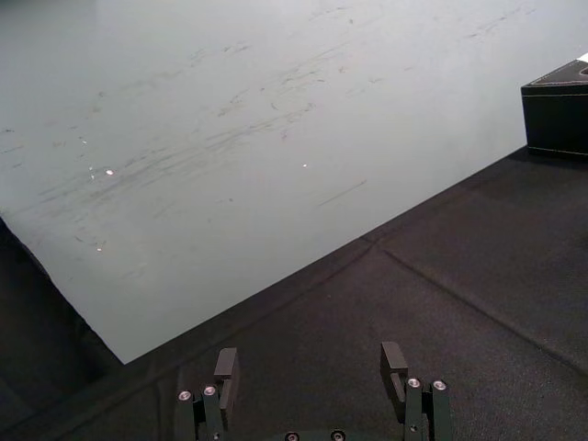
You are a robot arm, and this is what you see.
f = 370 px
the spot at (166, 383) range from camera: 0.482m
the spot at (141, 399) camera depth: 0.476m
the spot at (482, 407) vs the spot at (172, 212) farther: the spot at (172, 212)
